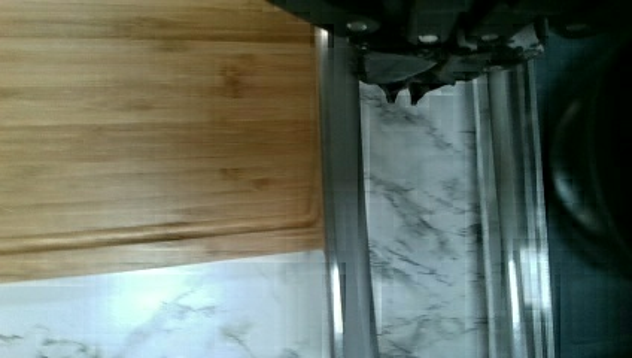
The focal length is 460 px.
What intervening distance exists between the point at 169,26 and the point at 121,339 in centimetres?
18.8

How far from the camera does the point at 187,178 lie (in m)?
0.272

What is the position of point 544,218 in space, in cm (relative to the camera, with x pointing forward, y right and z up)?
(29.7, 14.3, -2.8)

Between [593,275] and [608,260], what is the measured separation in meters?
0.038

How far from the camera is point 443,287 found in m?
0.325

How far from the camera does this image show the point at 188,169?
273mm

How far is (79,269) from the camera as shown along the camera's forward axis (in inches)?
9.91

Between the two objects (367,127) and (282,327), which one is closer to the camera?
(282,327)

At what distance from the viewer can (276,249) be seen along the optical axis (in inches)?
10.98

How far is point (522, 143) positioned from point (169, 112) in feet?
0.739

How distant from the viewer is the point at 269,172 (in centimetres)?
28.4

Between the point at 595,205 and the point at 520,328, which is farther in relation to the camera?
the point at 520,328

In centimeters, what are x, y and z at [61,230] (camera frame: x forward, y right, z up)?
(25.2, -14.3, -3.1)

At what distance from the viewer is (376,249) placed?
317 mm

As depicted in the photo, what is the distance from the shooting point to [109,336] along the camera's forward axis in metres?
0.269

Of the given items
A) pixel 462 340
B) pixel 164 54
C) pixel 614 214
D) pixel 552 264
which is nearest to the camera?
pixel 614 214

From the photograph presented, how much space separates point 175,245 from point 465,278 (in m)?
0.201

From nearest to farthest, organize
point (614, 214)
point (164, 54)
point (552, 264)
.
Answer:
point (614, 214), point (164, 54), point (552, 264)

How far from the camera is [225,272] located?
289 mm

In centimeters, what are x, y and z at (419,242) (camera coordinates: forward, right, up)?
(32.5, 6.8, -4.8)

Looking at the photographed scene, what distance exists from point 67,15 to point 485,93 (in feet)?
0.898

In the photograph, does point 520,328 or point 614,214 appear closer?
point 614,214

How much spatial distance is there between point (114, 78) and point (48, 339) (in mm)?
153
